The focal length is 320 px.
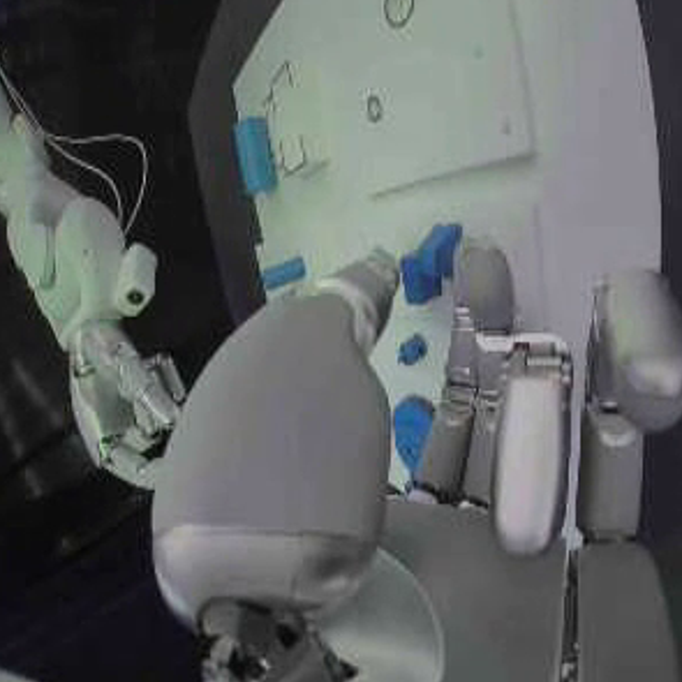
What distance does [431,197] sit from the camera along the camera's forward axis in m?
0.153

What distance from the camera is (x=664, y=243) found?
0.232 ft

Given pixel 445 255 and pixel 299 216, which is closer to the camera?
pixel 445 255

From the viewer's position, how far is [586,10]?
64 mm

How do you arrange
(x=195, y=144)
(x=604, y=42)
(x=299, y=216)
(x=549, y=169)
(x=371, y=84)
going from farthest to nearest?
(x=195, y=144), (x=299, y=216), (x=371, y=84), (x=549, y=169), (x=604, y=42)

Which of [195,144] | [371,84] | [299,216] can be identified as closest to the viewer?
[371,84]

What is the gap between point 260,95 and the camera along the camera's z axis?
270mm

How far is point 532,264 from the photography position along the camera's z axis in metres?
0.115

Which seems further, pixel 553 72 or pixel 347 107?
pixel 347 107

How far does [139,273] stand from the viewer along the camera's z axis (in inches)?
11.59

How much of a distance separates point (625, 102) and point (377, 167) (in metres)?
0.131

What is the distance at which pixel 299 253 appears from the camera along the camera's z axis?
0.946ft

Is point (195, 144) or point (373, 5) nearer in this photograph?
point (373, 5)

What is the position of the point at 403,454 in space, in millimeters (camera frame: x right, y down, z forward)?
(44, 67, 219)

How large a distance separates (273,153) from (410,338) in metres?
0.194

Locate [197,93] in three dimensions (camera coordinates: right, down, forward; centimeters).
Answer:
(-27.8, -35.1, 47.3)

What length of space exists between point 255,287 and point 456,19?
39.8 centimetres

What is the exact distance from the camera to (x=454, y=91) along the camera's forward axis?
116 millimetres

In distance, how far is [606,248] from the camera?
91mm

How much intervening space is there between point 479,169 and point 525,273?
4.5 cm

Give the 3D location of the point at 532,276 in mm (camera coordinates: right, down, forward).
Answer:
(83, -22, 117)

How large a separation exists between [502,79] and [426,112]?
0.042m

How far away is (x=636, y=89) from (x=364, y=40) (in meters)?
0.144
